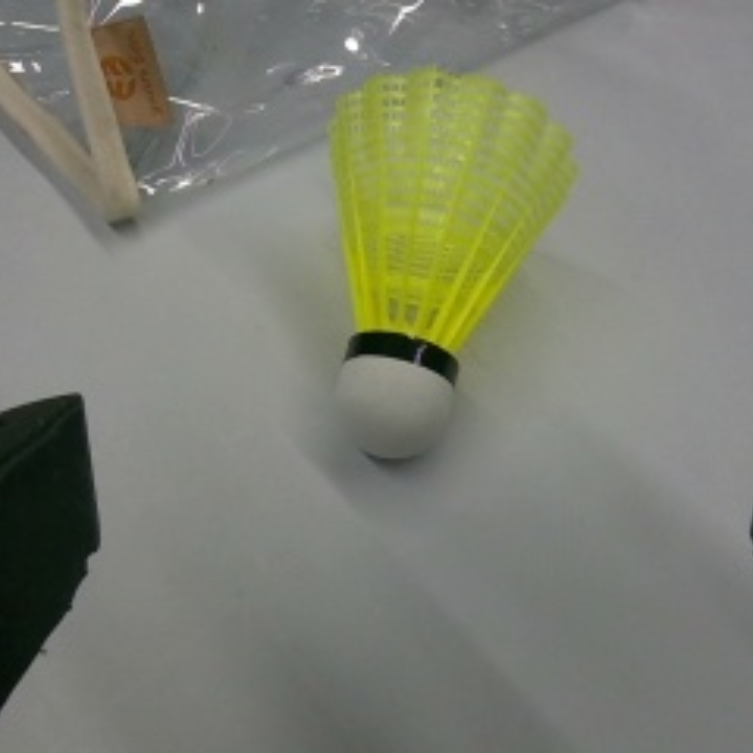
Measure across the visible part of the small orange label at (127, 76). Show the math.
Real span: about 1.6 cm
Edges: (108, 82), (159, 67)
Span in the image = sqrt((159 - 108)^2 + (82 - 67)^2) = 53 px
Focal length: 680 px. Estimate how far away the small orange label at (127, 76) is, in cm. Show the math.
Distance = focal length * real span / span in the image = 680 * 1.6 / 53 = 20.5 cm
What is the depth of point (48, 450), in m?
0.07
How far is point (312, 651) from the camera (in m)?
0.14
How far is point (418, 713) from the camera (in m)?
0.13
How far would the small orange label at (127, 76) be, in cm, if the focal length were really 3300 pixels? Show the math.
Distance = focal length * real span / span in the image = 3300 * 1.6 / 53 = 99.6 cm
